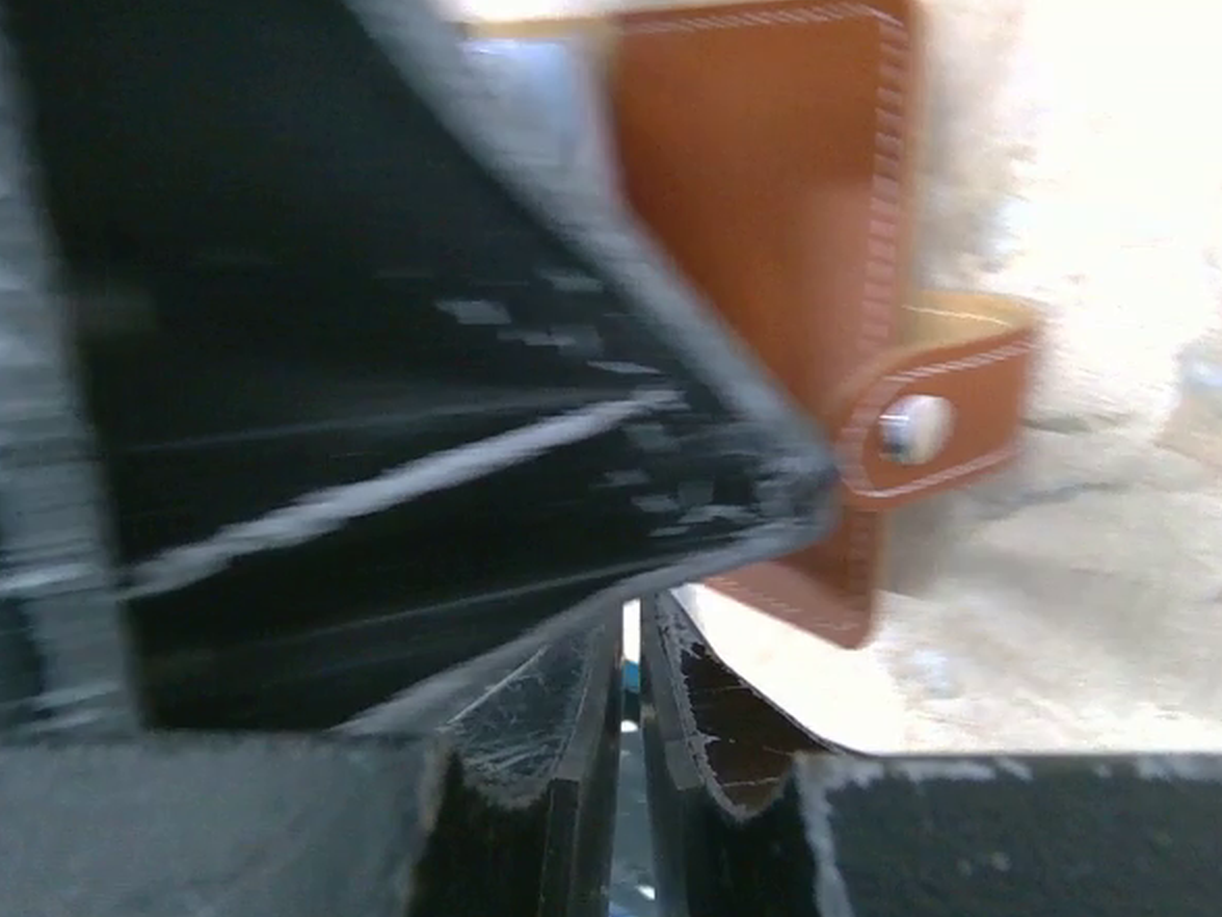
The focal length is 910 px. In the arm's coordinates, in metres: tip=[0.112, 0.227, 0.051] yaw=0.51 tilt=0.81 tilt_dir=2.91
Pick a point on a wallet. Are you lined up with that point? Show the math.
Wallet: pixel (765, 111)
Spot straight below the gripper: (761, 536)
Gap right in the picture ≈ 0.006 m
Gap up in the picture ≈ 0.079 m
Picture right, in the arm's axes = (cos(yaw), sin(yaw)) = (cos(0.51), sin(0.51)) = (0.873, 0.488)
Picture up, in the arm's axes = (-sin(yaw), cos(yaw)) = (-0.488, 0.873)
Move = gap right * picture right + gap up * picture up = 0.006 * (0.873, 0.488) + 0.079 * (-0.488, 0.873) = (-0.033, 0.072) m
Target = tip + move = (0.112, 0.227) + (-0.033, 0.072) = (0.079, 0.299) m
Length of the move = sqrt((-0.033)^2 + 0.072^2) = 0.079 m
Lined up (within 0.02 m)? 0.079 >= 0.02, so no
